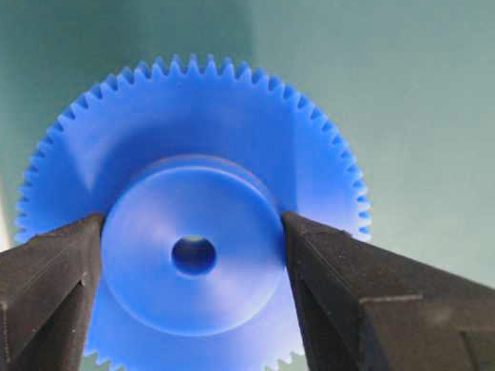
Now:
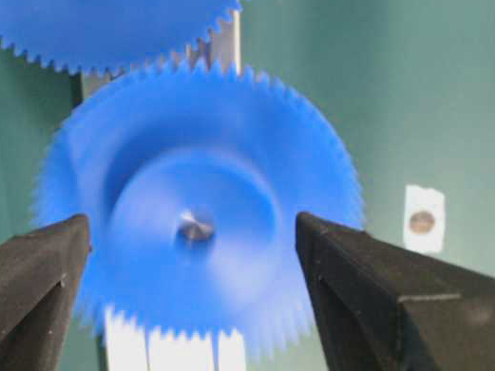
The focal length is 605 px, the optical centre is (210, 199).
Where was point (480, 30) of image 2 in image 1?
out of view
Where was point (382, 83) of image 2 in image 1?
[138, 29]
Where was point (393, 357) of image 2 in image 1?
on the gripper
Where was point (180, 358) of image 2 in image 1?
out of view
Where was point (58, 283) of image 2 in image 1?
on the gripper
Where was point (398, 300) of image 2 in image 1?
on the gripper
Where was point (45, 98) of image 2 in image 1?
out of view
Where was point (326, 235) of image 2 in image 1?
on the gripper
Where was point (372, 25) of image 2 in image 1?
out of view
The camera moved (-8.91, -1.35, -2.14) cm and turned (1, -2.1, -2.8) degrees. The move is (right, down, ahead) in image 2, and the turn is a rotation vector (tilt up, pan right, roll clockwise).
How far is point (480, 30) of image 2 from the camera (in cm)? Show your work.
Match in image 1: out of view, so can't triangulate
Depth ≈ 25.0 cm
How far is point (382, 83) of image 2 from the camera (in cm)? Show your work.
Match in image 1: (138, 29)
Lens distortion: small
Without the rotation = (138, 29) rotated by (-1, 2.1, 2.8) degrees = (169, 38)
Shift in x = 169 − 382 = -213 px
Pixels from centre = 169 − 210 = -41 px
Depth = (focal length × move right − pixels from centre × move ahead) ÷ shift = (605 × (-8.91) − (-41) × (-2.14)) ÷ (-213) = (-5390.55 − 87.74) ÷ (-213) = -5478.29 ÷ (-213) = 25.7 cm
